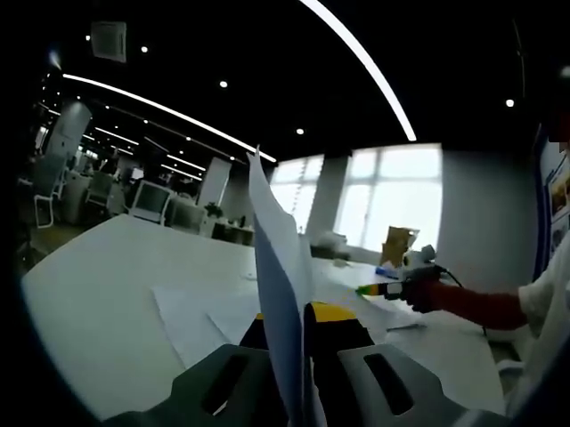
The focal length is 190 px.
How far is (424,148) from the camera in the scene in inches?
95.05

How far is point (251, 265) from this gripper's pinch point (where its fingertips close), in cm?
53.8

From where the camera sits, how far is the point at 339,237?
106.29 inches

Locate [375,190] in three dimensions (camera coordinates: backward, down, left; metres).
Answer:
(-2.885, -0.387, -1.201)

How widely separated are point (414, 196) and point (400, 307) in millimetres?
2423

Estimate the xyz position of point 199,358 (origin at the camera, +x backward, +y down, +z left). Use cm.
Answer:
(-12.0, 13.9, 9.8)

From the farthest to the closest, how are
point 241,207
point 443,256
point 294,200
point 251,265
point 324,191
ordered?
point 241,207 → point 294,200 → point 324,191 → point 443,256 → point 251,265

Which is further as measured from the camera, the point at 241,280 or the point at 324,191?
the point at 324,191

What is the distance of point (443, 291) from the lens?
300 millimetres

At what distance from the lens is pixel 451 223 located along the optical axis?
1.902 m

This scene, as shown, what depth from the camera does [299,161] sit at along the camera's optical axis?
14.699ft

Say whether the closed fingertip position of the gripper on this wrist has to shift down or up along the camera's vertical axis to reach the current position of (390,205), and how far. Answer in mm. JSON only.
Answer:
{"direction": "up", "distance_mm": 181}

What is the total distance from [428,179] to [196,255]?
2905mm

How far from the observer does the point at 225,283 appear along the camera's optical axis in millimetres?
368

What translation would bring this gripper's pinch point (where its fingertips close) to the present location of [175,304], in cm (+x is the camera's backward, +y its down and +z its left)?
(-7.4, 7.8, 17.6)

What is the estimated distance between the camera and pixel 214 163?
5.273 metres

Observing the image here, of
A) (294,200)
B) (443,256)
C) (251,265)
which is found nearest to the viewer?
(251,265)

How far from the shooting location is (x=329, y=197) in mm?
3510

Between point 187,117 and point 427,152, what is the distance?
445.9cm

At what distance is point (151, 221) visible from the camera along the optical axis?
158.8cm

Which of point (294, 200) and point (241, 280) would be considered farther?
point (294, 200)

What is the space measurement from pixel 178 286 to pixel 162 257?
15.5cm

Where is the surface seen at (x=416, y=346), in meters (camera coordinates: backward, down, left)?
(-0.218, 0.229, -0.199)

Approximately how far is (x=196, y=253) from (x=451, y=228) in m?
2.680

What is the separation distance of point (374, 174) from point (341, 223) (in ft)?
3.335

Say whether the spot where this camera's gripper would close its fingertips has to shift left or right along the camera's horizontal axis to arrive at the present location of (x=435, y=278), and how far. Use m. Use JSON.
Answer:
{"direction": "right", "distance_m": 0.311}

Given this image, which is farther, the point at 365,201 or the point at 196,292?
the point at 365,201
